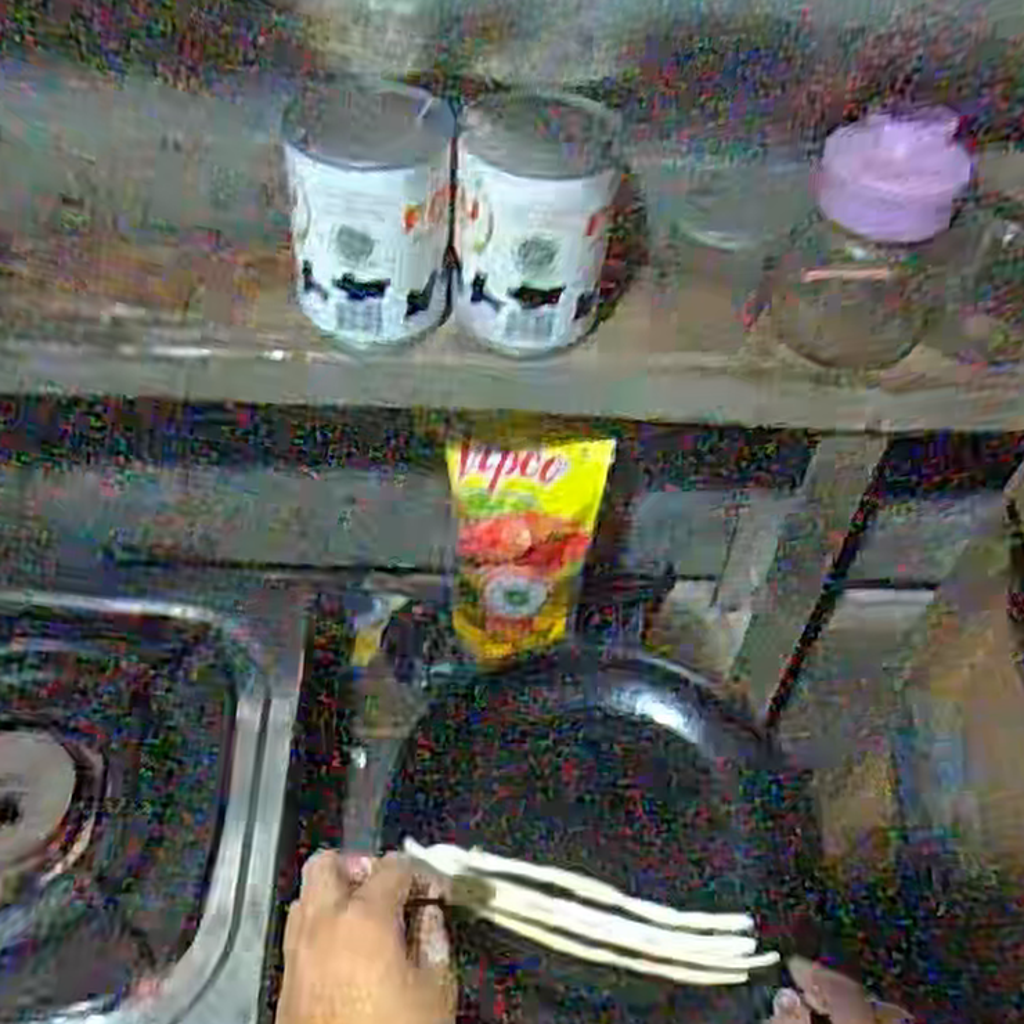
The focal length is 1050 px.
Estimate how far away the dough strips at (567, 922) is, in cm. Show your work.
Opposite edges: (412, 862), (780, 953)
Real span: about 21.5 cm
Apparent span = sqrt((780 - 412)^2 + (953 - 862)^2) = 379 px
Depth = focal length * real span / apparent span = 1050 * 21.5 / 379 = 59.6 cm
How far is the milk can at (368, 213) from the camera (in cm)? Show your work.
Opposite edges: (367, 80), (367, 348)
Real span: about 12.3 cm
Apparent span = 348 - 80 = 268 px
Depth = focal length * real span / apparent span = 1050 * 12.3 / 268 = 48.2 cm
